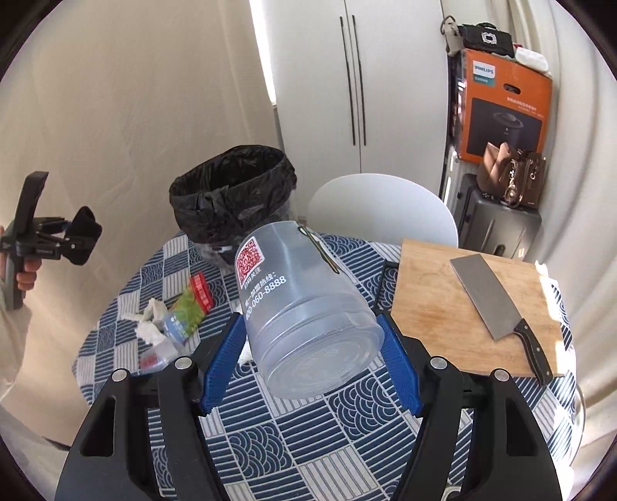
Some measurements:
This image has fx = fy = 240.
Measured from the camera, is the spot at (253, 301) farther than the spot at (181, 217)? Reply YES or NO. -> NO
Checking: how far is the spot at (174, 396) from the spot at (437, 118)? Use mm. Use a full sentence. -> A string stretched from the spot at (174, 396) to the spot at (437, 118) would measure 1382 millimeters.
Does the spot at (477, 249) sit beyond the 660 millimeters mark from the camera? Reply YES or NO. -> YES
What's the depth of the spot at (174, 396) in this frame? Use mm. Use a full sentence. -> In this image, the depth of the spot at (174, 396) is roughly 54 millimeters.
